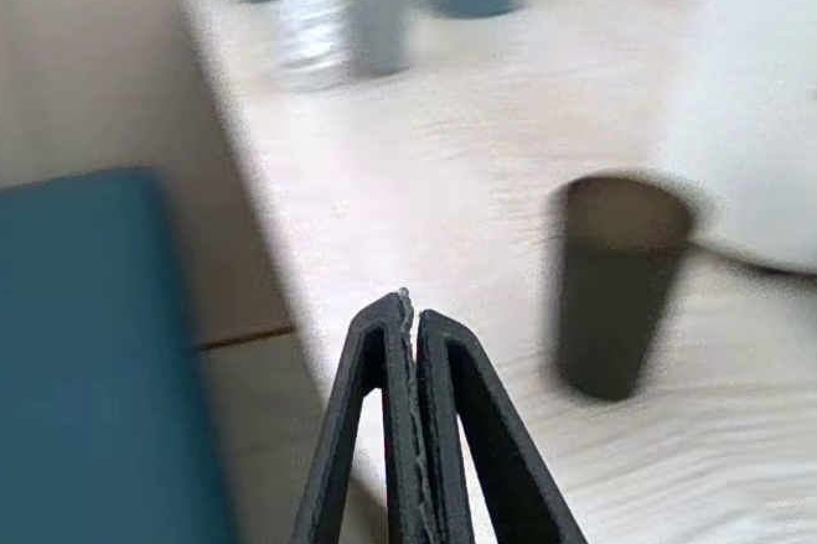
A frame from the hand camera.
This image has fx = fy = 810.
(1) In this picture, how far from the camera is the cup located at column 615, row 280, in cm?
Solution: 41 centimeters
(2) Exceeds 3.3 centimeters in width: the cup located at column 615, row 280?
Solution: yes
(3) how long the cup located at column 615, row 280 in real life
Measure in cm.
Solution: 13 centimeters
